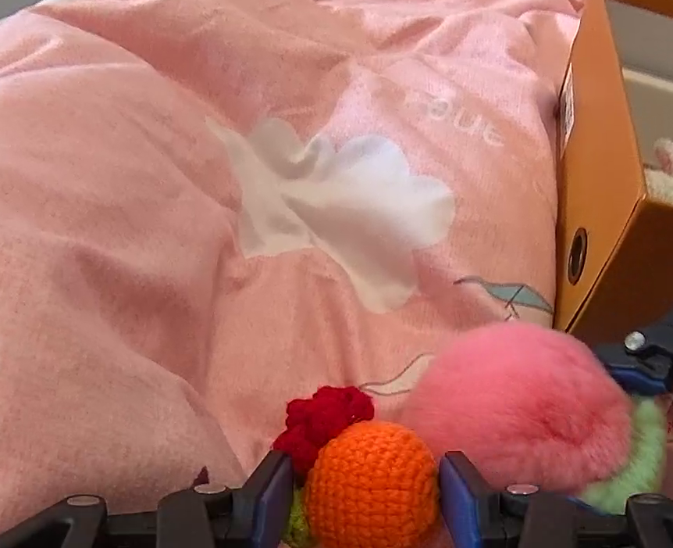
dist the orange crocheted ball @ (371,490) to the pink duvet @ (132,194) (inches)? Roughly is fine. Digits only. 5
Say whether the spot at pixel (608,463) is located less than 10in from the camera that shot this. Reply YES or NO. YES
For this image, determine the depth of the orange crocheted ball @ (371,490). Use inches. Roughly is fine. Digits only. 5
